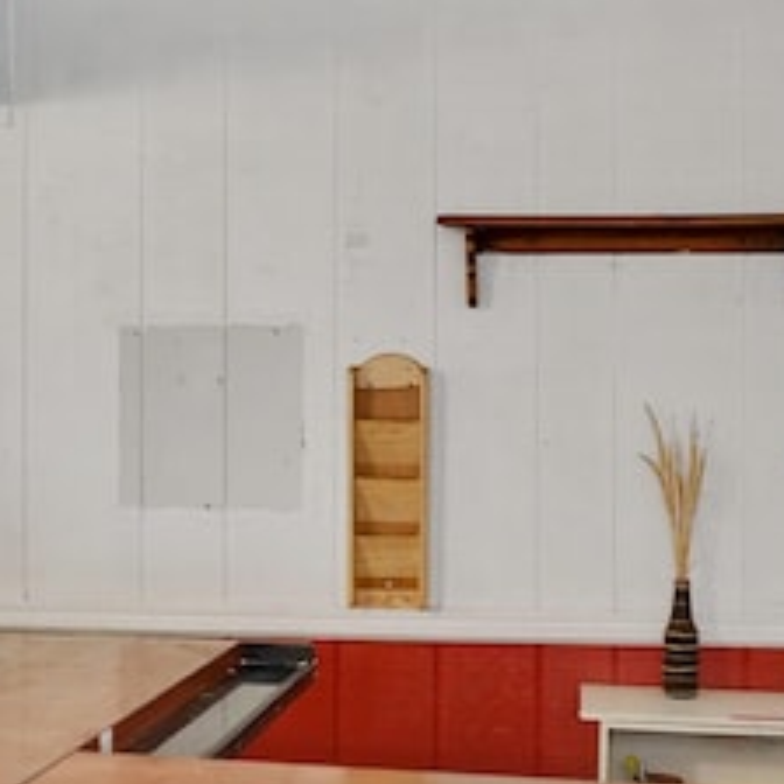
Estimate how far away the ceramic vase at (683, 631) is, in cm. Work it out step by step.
Endpoints: (682, 578), (678, 698)
True span ≈ 25.2 cm
Span in pixels = sqrt((682 - 678)^2 + (698 - 578)^2) = 120 px
Focal length ≈ 1350 px
Depth = focal length * true span / span in pixels = 1350 * 25.2 / 120 = 283.5 cm
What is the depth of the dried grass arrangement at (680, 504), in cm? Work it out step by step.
Endpoints: (686, 422), (674, 582)
True span ≈ 34.4 cm
Span in pixels = sqrt((686 - 674)^2 + (582 - 422)^2) = 160 px
Depth = focal length * true span / span in pixels = 1350 * 34.4 / 160 = 290.2 cm
